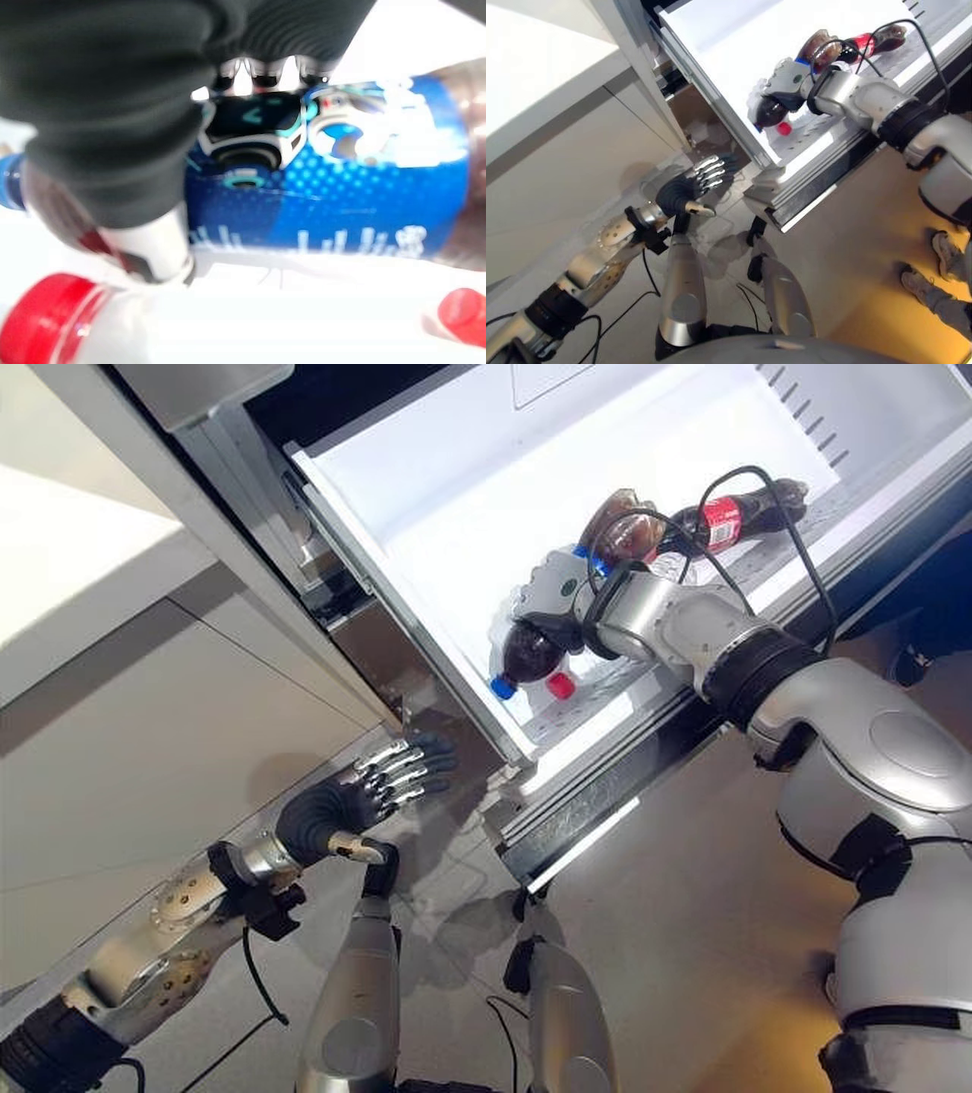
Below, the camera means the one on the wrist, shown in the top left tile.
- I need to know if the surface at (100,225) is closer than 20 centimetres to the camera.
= yes
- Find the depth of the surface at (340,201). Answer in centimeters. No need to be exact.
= 9
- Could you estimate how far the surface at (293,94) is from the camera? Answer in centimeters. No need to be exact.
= 10
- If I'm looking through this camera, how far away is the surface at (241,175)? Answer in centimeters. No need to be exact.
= 10
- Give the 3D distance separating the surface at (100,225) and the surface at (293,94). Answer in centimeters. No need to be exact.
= 9
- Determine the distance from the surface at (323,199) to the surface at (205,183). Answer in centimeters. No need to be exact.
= 5
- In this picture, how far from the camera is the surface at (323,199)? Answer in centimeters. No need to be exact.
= 9
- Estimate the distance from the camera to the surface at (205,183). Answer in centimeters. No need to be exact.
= 10
